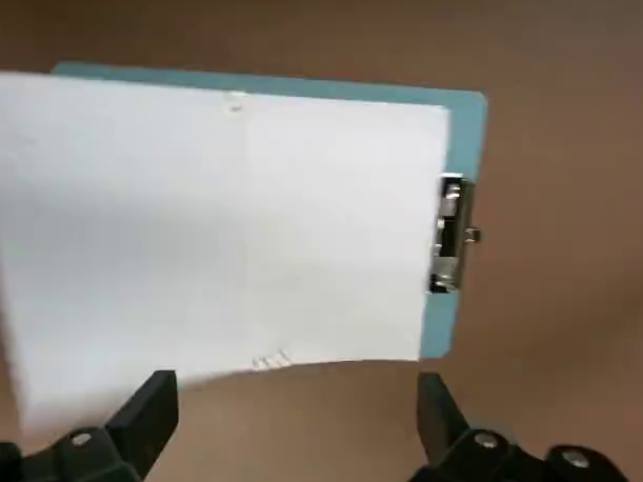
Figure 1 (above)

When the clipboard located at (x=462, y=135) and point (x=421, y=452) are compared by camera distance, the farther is point (x=421, y=452).
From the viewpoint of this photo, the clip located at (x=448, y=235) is 12.6 in away.
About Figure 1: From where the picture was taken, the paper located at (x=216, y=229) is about 12.2 in away.
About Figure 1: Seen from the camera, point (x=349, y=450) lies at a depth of 14.6 in.
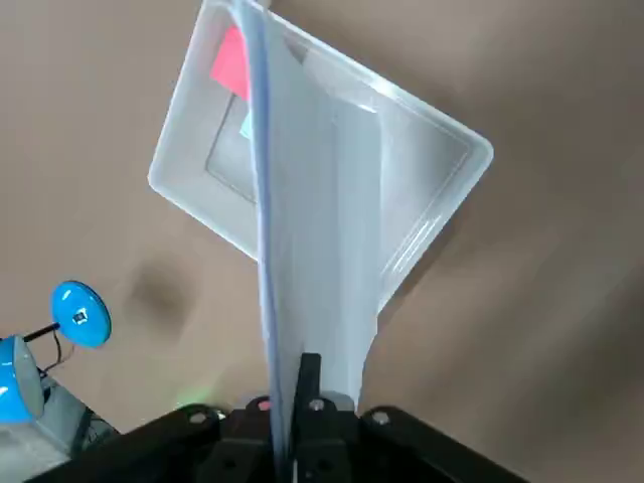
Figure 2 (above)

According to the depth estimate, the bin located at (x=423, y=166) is 18.3 in from the camera.
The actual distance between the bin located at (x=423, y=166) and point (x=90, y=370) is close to 30.4 in.
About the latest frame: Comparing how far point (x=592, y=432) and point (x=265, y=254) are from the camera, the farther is point (x=592, y=432).
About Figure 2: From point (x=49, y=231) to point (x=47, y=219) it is 0.9 in.
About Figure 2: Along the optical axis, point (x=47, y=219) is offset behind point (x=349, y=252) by 18.2 in.
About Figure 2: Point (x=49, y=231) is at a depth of 28.0 in.
